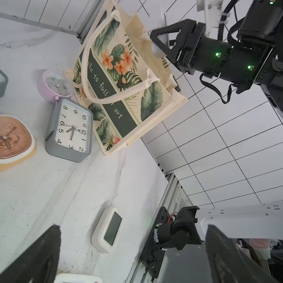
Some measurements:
- What's the remaining forward stroke to the canvas bag at (122, 81)? Report lengths in centimetres. Format: JSON
- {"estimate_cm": 35.0}
- Could you work out how far sideways the hand must move to line up with the canvas bag at (122, 81)? Report lengths in centimetres. Format: JSON Count left as positive.
- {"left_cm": 1.5}
